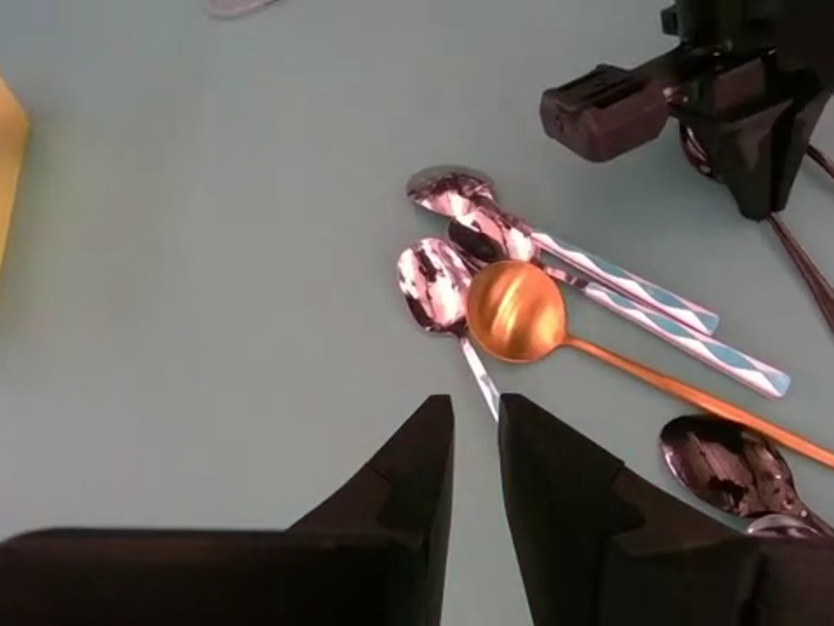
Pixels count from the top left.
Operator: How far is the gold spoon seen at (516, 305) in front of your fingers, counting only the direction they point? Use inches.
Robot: 6.0 in.
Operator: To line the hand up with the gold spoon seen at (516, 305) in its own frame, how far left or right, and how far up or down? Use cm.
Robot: 3.4 cm to the right, 2.8 cm down.
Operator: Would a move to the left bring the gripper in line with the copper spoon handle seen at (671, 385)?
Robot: Nope.
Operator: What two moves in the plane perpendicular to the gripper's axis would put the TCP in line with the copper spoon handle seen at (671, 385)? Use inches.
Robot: 4.2 in to the right, 2.4 in down.
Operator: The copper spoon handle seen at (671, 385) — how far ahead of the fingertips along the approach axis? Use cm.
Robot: 13.8 cm.
